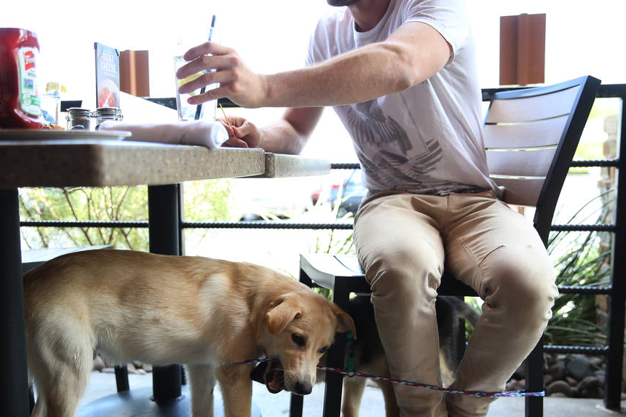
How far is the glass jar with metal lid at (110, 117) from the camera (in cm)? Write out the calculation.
Endpoints: (96, 119), (121, 110)
Actual span ≈ 7.0 cm
Span in the image = √((121 - 96)² + (119 - 110)²) = 27 px
Focal length ≈ 620 px
Distance from the camera = focal length × actual span / span in the image = 620 × 7.0 / 27 = 160.7 cm
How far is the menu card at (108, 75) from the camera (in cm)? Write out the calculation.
Endpoints: (106, 45), (108, 107)
Actual span ≈ 17.0 cm
Span in the image = √((108 - 106)² + (107 - 45)²) = 62 px
Distance from the camera = focal length × actual span / span in the image = 620 × 17.0 / 62 = 170.0 cm
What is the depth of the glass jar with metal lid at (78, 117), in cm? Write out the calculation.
Endpoints: (67, 118), (91, 118)
Actual span ≈ 5.9 cm
Span in the image = 91 - 67 = 24 px
Distance from the camera = focal length × actual span / span in the image = 620 × 5.9 / 24 = 152.4 cm
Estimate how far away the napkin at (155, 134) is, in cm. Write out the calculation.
Endpoints: (98, 130), (227, 130)
Actual span ≈ 22.9 cm
Span in the image = 227 - 98 = 129 px
Distance from the camera = focal length × actual span / span in the image = 620 × 22.9 / 129 = 110.1 cm
